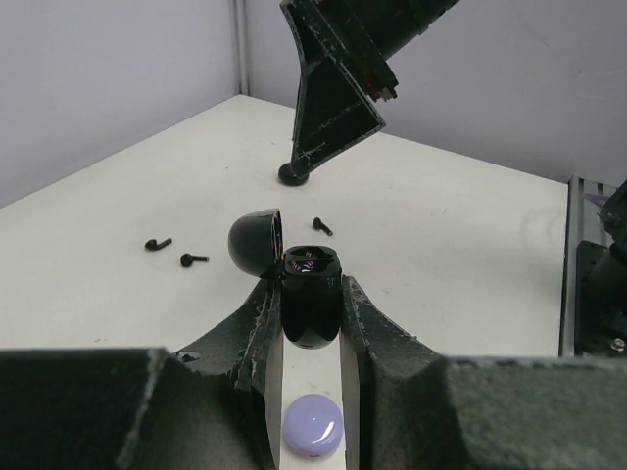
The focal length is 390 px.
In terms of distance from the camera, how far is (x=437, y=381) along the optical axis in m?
0.033

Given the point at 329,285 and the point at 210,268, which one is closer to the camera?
the point at 329,285

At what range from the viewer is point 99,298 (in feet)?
1.366

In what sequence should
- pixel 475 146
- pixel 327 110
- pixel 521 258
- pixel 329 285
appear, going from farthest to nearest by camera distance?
1. pixel 475 146
2. pixel 521 258
3. pixel 327 110
4. pixel 329 285

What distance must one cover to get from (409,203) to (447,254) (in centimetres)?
11.6

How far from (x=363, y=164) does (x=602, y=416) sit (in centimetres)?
65.7

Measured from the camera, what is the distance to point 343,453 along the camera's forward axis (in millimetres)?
307

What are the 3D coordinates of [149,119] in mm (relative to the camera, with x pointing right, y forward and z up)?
(-310, 720, 224)

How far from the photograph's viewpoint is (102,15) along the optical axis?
0.577m

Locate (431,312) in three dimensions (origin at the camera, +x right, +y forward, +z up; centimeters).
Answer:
(13.0, 42.5, -8.2)

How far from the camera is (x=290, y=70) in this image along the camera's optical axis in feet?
2.739

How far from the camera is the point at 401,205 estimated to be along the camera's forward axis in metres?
0.580

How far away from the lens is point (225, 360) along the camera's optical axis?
69 mm

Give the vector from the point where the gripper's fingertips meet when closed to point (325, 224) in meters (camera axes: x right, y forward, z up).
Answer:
(0.016, 0.386, 0.038)

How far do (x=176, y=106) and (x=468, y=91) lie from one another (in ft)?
1.839

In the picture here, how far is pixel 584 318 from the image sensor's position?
423mm

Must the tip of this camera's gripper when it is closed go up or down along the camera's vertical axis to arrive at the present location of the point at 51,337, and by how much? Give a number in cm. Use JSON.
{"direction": "down", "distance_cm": 7.9}

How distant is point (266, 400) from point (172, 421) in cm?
4.4

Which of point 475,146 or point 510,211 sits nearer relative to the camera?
point 510,211

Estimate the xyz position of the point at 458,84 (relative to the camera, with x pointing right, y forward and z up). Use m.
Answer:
(0.262, 0.690, 0.279)

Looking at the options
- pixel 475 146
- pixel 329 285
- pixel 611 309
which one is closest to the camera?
pixel 329 285

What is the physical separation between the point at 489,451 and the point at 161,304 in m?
0.428

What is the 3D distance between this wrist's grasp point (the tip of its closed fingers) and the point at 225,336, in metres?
0.066

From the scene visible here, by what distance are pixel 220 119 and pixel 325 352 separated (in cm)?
57.1

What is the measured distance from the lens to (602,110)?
0.613 meters

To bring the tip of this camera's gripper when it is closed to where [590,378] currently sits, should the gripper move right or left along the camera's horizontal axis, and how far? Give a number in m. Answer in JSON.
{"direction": "right", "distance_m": 0.024}

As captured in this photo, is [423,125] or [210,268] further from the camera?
[423,125]
